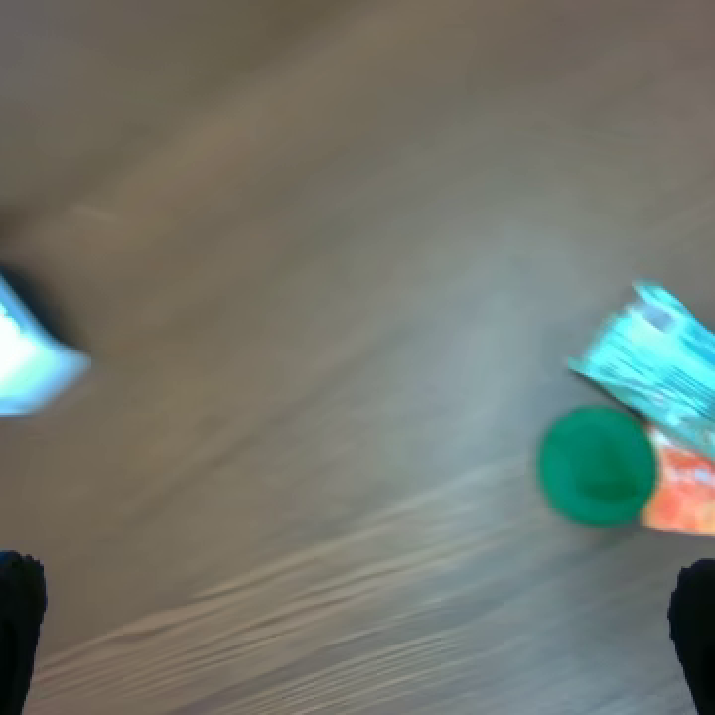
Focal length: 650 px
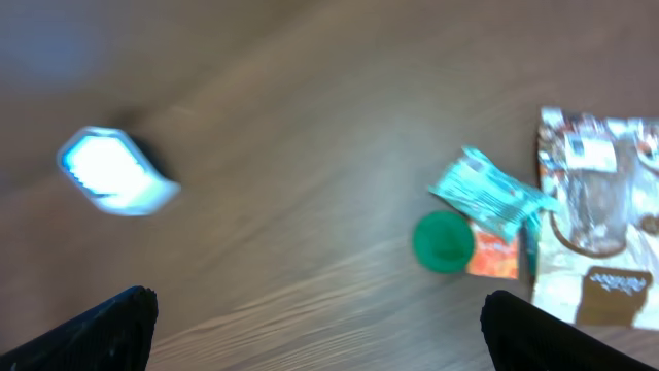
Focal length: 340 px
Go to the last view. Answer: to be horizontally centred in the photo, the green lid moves left.
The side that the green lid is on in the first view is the right.
